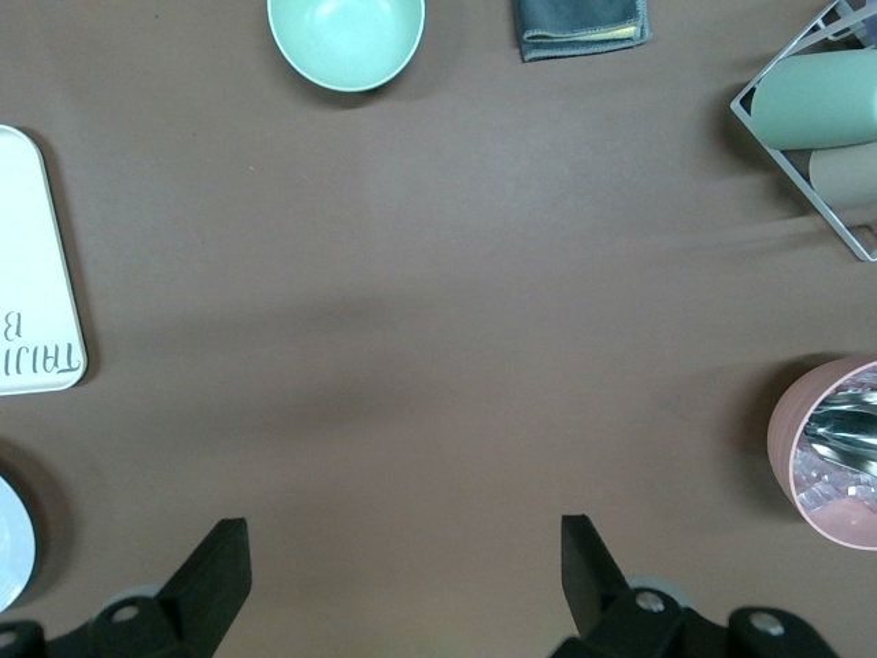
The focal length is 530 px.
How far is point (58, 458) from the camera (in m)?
0.576
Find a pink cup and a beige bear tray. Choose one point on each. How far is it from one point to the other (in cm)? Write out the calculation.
Pink cup: at (828, 453), depth ~ 56.0 cm
Beige bear tray: at (34, 274), depth ~ 53.6 cm
Gap across the image ~ 84.9 cm
Depth gap = 56.0 - 53.6 = 2.4 cm
Straight-line distance = sqrt(gap across the image**2 + depth gap**2) = sqrt(84.9**2 + 2.4**2) = 84.9 cm
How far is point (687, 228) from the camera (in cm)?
54.3
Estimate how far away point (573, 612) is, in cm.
13.6
